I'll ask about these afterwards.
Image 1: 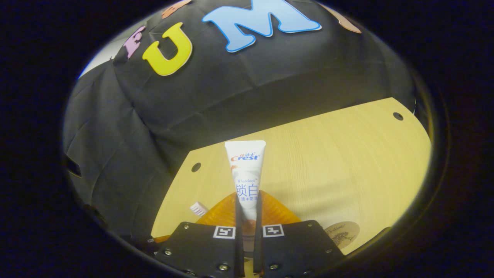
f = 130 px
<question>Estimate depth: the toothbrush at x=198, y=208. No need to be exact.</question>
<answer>I'd estimate 0.12 m.</answer>
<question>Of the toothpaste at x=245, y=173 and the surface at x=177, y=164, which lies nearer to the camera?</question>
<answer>Pretty sure it's the toothpaste at x=245, y=173.</answer>
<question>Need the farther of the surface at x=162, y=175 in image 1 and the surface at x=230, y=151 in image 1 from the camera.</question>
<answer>The surface at x=162, y=175 in image 1 lies farther out.</answer>
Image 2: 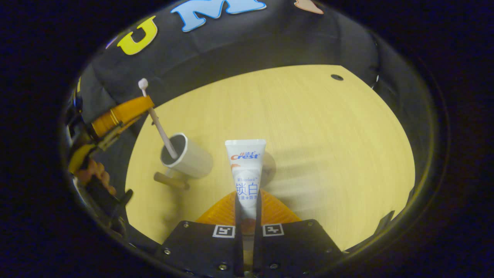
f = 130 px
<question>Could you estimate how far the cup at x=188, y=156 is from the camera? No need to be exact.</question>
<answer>Estimated at 0.19 m.</answer>
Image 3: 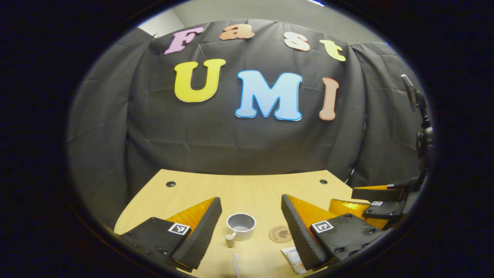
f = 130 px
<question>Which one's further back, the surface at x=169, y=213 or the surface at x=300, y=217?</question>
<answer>Probably the surface at x=169, y=213.</answer>
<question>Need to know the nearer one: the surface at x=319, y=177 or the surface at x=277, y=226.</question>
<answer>The surface at x=277, y=226 is nearer the lens.</answer>
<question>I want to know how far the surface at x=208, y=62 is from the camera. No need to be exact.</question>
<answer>That's 0.54 m.</answer>
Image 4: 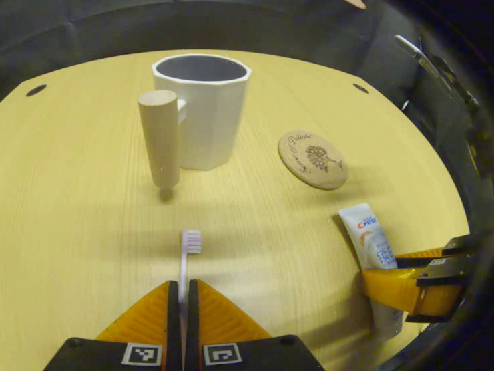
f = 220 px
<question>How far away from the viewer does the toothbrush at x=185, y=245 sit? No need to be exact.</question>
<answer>I'd say 0.15 m.</answer>
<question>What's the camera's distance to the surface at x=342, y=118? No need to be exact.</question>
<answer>Around 0.37 m.</answer>
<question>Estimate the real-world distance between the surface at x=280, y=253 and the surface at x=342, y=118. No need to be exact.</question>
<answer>That's roughly 0.33 m.</answer>
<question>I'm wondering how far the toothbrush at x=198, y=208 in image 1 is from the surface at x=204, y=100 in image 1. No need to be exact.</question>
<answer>Around 0.50 m, point to point.</answer>
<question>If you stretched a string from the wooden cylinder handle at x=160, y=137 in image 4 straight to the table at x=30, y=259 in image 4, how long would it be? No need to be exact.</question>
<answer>Estimated: 0.17 m.</answer>
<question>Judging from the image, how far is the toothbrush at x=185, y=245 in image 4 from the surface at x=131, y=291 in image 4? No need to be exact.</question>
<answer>My estimate is 0.06 m.</answer>
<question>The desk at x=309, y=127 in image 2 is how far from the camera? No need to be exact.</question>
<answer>0.26 m, roughly.</answer>
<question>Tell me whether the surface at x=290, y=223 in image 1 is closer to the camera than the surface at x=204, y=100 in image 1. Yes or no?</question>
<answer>yes</answer>
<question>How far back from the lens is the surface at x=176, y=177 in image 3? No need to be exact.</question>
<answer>Looks like 0.61 m.</answer>
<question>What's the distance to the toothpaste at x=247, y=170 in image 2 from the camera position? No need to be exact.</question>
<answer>It's about 0.11 m away.</answer>
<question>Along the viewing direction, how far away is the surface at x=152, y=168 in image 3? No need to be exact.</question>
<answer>Roughly 0.72 m from the viewpoint.</answer>
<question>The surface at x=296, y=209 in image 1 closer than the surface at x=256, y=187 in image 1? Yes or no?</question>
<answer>no</answer>
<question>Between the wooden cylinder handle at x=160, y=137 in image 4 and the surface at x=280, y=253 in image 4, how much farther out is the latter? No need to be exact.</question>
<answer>Looks like 0.06 m.</answer>
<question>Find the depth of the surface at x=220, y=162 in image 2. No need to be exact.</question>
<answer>About 0.27 m.</answer>
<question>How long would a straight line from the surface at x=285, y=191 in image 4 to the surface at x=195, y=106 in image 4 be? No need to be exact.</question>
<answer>roughly 0.13 m</answer>
